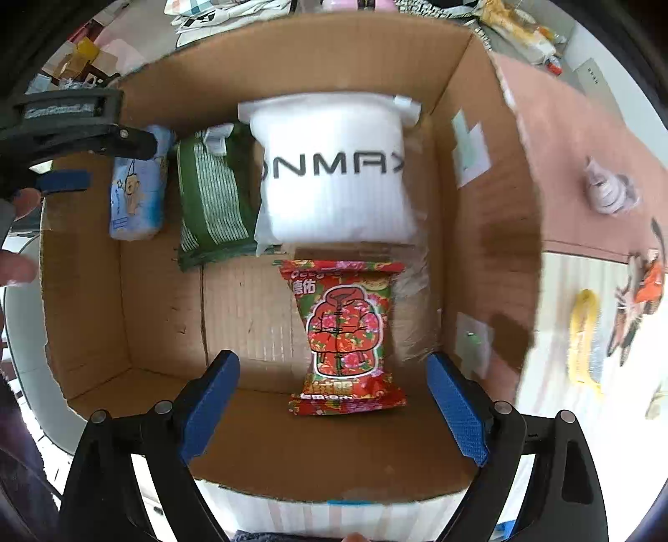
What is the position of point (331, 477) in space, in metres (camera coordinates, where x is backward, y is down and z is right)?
(-0.110, 0.105, 0.001)

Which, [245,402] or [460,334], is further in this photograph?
[245,402]

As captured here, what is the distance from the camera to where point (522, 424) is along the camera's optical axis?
55mm

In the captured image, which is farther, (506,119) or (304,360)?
(304,360)

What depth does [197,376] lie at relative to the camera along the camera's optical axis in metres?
0.212

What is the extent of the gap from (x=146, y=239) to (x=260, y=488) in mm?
229

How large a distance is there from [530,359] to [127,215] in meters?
0.287

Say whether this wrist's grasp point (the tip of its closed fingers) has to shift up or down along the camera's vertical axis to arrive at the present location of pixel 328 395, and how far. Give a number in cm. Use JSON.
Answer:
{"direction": "down", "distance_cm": 3.8}

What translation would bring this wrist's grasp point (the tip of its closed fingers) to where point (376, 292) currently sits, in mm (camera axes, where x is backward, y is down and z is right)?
(-34, -30, 28)

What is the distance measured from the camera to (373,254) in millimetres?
179

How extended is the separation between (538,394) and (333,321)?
126mm

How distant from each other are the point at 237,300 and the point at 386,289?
0.118 meters

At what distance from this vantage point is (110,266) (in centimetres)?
19.7

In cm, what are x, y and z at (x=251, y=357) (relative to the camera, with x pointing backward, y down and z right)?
(-20.4, 6.4, -6.7)

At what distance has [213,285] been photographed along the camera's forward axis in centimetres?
20.1

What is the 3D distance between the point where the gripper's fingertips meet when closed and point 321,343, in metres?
0.029

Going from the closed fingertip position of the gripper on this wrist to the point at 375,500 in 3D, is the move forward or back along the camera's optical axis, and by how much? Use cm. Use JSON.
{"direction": "back", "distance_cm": 3.9}

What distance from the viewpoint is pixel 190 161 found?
5.73 inches

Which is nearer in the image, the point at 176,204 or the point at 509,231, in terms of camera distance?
the point at 509,231

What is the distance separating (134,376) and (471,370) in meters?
0.304

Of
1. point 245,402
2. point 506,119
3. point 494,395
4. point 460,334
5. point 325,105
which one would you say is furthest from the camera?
point 245,402

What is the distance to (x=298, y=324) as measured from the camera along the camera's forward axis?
198mm

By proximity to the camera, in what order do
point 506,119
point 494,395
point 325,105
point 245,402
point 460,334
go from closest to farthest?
point 506,119 < point 494,395 < point 325,105 < point 460,334 < point 245,402

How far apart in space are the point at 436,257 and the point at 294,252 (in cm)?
10.7

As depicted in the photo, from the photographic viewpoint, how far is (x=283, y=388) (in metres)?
0.204

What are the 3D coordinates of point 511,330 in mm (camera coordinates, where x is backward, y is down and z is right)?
(-97, 23, 84)

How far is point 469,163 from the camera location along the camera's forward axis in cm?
12.5
